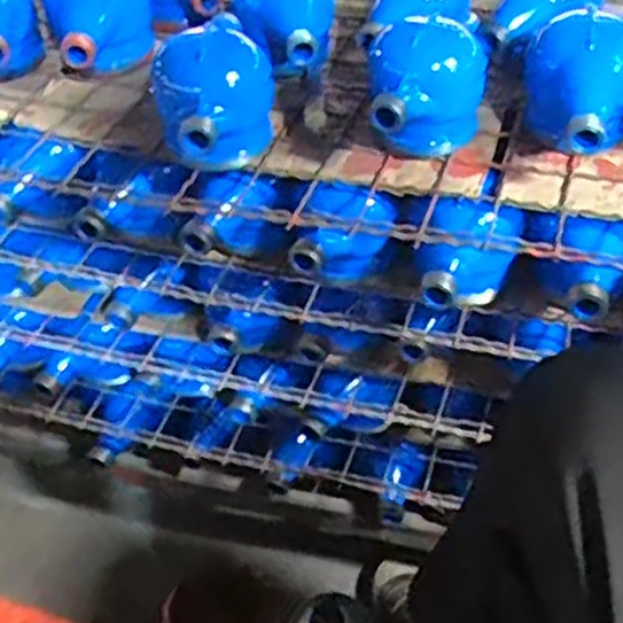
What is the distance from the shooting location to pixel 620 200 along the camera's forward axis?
0.549 meters

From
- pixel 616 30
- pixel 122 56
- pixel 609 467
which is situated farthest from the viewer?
pixel 122 56

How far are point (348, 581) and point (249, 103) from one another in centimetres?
50.7

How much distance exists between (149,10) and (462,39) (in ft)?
0.962

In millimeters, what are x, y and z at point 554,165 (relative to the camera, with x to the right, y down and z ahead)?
(174, -104, 585)

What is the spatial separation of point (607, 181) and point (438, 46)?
15.0 cm

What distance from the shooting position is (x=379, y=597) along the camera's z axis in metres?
0.824

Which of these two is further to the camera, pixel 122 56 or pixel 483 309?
pixel 122 56

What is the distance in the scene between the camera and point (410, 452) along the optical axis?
772 millimetres

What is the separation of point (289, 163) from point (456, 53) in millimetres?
143

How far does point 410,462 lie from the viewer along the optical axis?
30.60 inches

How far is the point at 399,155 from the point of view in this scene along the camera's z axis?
609 millimetres

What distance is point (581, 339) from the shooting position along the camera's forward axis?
1.973 feet

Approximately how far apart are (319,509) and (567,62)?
18.71 inches

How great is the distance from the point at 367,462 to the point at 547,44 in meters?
0.409

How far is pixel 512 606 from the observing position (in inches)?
31.04

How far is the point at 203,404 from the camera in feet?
2.682

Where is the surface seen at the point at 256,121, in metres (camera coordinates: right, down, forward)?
(-0.040, -0.138, 0.602)

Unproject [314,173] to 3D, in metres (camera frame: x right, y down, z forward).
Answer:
(0.003, -0.099, 0.600)

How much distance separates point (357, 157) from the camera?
614 millimetres

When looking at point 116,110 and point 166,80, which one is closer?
point 166,80

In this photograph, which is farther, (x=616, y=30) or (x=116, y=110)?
(x=116, y=110)

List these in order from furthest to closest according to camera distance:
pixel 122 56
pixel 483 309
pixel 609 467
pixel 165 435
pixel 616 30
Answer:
pixel 165 435 → pixel 122 56 → pixel 483 309 → pixel 616 30 → pixel 609 467
